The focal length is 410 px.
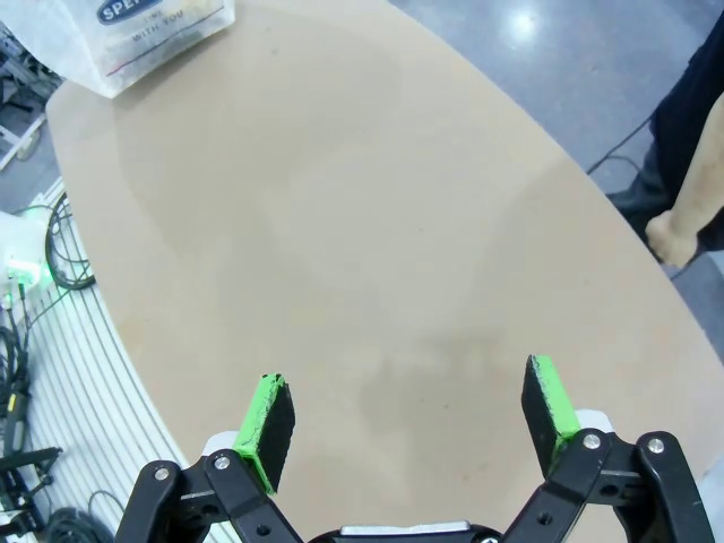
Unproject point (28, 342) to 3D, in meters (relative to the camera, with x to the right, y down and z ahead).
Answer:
(-0.587, 0.105, 0.570)

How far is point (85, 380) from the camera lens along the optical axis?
52.2cm

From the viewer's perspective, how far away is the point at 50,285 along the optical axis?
23.10 inches

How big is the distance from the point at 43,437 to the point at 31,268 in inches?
11.60

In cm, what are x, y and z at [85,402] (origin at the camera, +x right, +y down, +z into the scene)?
(-40.9, 17.9, 51.4)

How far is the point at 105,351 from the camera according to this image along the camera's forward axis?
0.526m

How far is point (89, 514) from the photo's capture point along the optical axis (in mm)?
468

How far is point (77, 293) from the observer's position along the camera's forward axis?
56.6 centimetres

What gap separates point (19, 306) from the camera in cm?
58.9

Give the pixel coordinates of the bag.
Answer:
(157, 29)

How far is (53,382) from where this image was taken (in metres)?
0.537

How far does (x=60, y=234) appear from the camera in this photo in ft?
1.967
